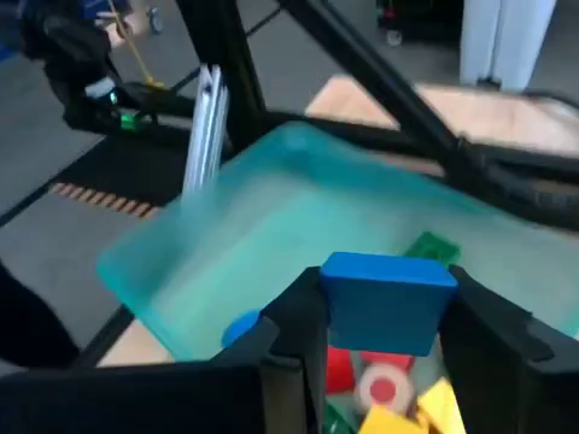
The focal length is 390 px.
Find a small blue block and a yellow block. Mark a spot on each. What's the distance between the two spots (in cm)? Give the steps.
Small blue block: pixel (389, 293), depth ≈ 9.2 cm
Yellow block: pixel (437, 403), depth ≈ 20.1 cm
Gap across the image ≈ 8.6 cm
Depth gap = 20.1 - 9.2 = 10.9 cm
Total distance = √(gap across the image² + depth gap²) = √(8.6² + 10.9²) = 13.9 cm
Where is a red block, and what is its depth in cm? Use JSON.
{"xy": [340, 377], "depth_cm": 23.6}
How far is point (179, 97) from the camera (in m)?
0.48
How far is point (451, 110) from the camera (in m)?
0.44
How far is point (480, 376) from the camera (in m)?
0.08
